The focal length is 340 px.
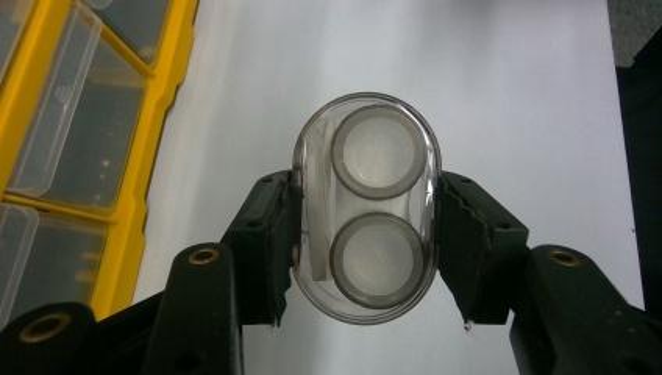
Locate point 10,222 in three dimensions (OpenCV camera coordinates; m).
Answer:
(-0.161, 0.017, 0.169)

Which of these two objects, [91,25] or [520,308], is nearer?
[520,308]

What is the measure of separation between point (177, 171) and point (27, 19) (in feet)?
0.431

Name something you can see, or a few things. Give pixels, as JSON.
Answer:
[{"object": "clear oval plastic case", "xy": [366, 205]}]

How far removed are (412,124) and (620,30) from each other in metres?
1.373

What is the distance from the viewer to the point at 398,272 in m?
0.083

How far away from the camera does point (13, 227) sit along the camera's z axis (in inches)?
6.69

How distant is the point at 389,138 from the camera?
0.086 metres

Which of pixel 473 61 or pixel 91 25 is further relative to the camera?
pixel 473 61

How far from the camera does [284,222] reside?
0.082m

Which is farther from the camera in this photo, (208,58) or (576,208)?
(208,58)

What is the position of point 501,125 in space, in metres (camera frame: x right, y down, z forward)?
(0.136, -0.050, 0.268)

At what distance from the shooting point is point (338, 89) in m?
0.289

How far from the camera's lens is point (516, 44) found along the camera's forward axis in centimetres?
28.5

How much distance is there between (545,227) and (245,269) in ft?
0.811

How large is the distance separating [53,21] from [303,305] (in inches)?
9.05

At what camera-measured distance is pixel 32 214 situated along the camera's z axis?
0.580 ft

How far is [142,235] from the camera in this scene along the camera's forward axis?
0.263 metres
